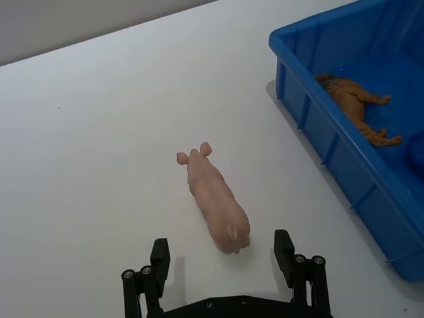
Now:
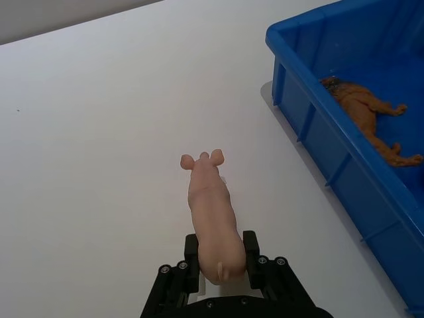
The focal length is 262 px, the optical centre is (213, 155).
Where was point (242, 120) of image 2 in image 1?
[249, 112]
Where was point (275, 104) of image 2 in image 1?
[278, 98]
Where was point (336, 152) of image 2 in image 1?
[328, 134]
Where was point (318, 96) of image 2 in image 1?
[311, 88]
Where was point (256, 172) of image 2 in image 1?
[262, 156]
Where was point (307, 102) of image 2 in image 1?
[304, 94]
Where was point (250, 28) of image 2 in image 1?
[256, 33]
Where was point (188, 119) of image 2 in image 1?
[203, 113]
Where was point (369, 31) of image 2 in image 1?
[359, 34]
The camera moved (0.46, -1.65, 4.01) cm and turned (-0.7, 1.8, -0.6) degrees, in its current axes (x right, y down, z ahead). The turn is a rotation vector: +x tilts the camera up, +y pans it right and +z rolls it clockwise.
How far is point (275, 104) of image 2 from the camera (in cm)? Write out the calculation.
Match in image 1: (278, 98)
Lens distortion: small
Corrected for the turn = (278, 98) rotated by (0.7, -1.8, 0.6) degrees = (270, 96)
Shift in y = 96 − 104 = -8 px, too small to triangulate
Depth by eye ≈ 25.0 cm
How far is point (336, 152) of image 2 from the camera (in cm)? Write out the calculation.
Match in image 1: (328, 134)
Lens distortion: small
Corrected for the turn = (328, 134) rotated by (0.7, -1.8, 0.6) degrees = (319, 132)
Shift in y = 132 − 152 = -20 px
Pixels from centre = 132 − 155 = -23 px
Depth = (focal length × move down − pixels from centre × move ahead) / shift = (262 × (-1.65) − (-23) × 4.01) / (-20) = (-432.3 − (-92.23)) / (-20) = -340.07 / (-20) = 17.0 cm
